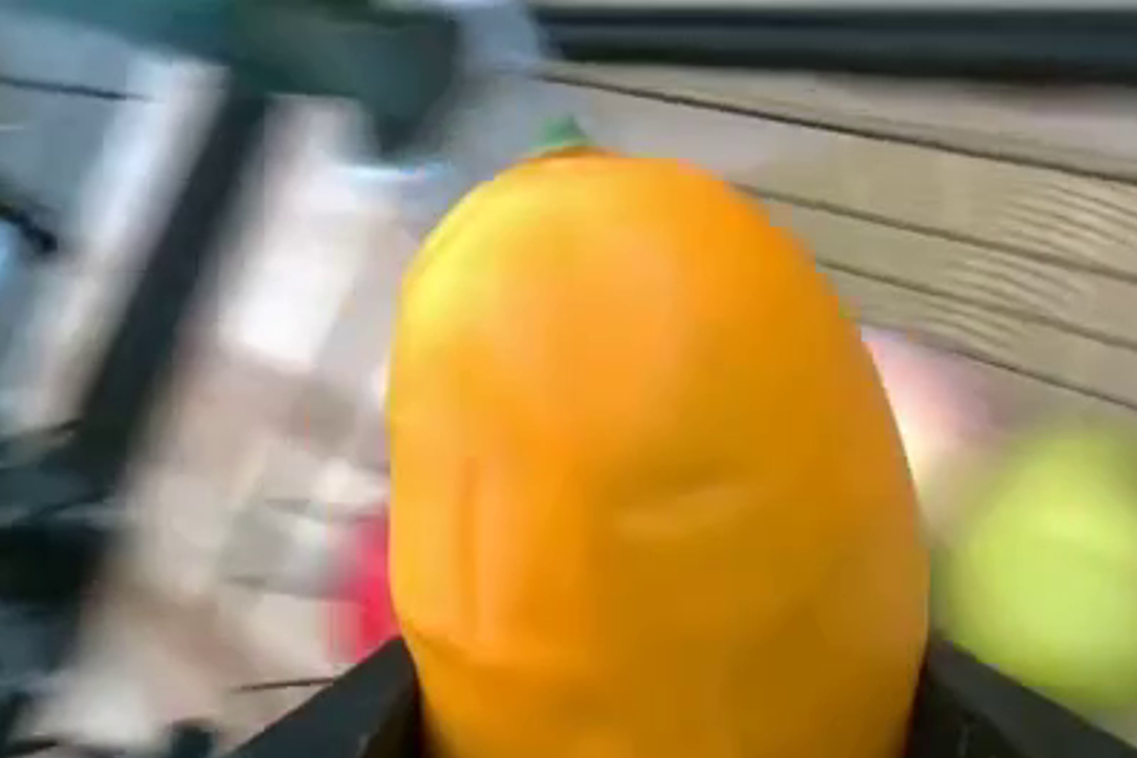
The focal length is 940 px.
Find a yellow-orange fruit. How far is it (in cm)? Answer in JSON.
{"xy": [656, 575], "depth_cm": 7.7}
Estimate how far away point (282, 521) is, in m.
0.51
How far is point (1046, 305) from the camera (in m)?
0.32
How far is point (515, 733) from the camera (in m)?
0.08
